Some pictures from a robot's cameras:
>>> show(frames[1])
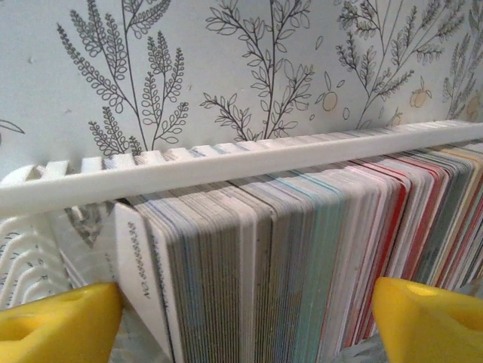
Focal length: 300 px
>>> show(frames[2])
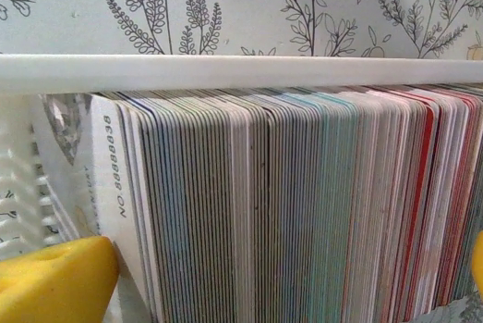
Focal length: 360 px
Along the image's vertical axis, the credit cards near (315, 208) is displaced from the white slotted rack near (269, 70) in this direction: down.
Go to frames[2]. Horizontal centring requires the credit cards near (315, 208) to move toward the left.
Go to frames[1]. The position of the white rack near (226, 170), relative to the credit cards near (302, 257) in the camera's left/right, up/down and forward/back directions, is 1 inch to the left, 1 inch up and 0 inches back.
